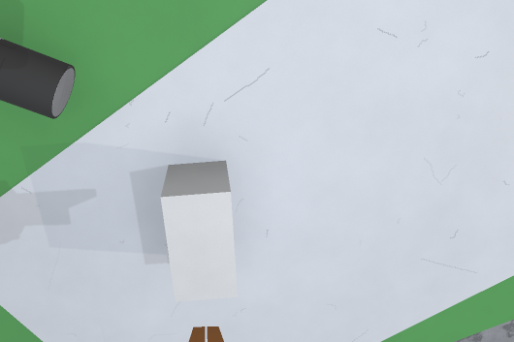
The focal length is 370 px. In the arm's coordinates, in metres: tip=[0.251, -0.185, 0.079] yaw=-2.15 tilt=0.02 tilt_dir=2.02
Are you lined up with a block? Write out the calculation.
Block: at (200, 231)
Going straight down, the gripper lands at: (205, 203)
Gap right in the image ≈ -0.003 m
Gap up in the image ≈ -0.017 m
Image right, in the arm's axes = (cos(yaw), sin(yaw)) = (cos(-2.15), sin(-2.15)) = (-0.547, -0.837)
Image up, in the arm's axes = (-sin(yaw), cos(yaw)) = (0.837, -0.547)
Move = gap right × image right + gap up × image up = -0.003 × (-0.547, -0.837) + (-0.017) × (0.837, -0.547) = (-0.013, 0.012) m
New position = tip + move = (0.251, -0.185) + (-0.013, 0.012) = (0.238, -0.173) m
Length of the move = √((-0.013)² + 0.012²) = 0.018 m
Lined up (within 0.02 m)? 0.018 < 0.02, so yes
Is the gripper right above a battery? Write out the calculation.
Battery: at (4, 70)
Going straight down, the gripper lands at: (205, 203)
Gap right in the image ≈ -0.104 m
Gap up in the image ≈ 0.072 m
Image right, in the arm's axes = (cos(yaw), sin(yaw)) = (cos(-2.15), sin(-2.15)) = (-0.547, -0.837)
Image up, in the arm's axes = (-sin(yaw), cos(yaw)) = (0.837, -0.547)
Move = gap right × image right + gap up × image up = -0.104 × (-0.547, -0.837) + 0.072 × (0.837, -0.547) = (0.117, 0.048) m
New position = tip + move = (0.251, -0.185) + (0.117, 0.048) = (0.368, -0.137) m
Length of the move = √(0.117² + 0.048²) = 0.126 m
Lined up (within 0.02 m)? 0.126 ≥ 0.02, so no
